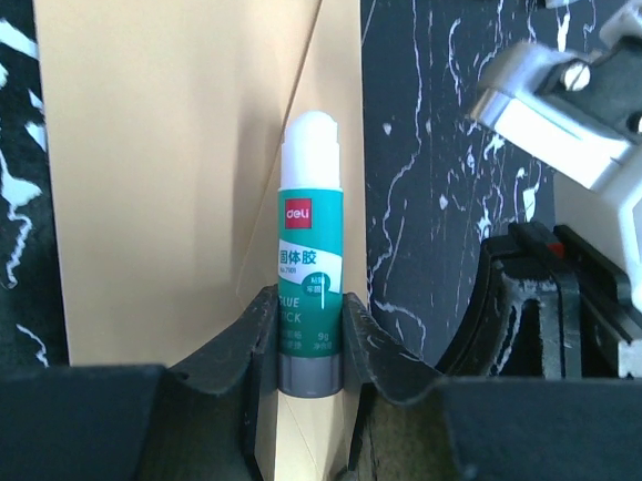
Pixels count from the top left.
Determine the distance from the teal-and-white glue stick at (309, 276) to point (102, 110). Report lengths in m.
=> 0.07
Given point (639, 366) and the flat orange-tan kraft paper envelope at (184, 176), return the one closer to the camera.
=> point (639, 366)
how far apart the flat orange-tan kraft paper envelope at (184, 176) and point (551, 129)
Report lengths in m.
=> 0.10
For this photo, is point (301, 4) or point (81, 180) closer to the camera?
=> point (81, 180)
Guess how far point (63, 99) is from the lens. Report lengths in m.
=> 0.11
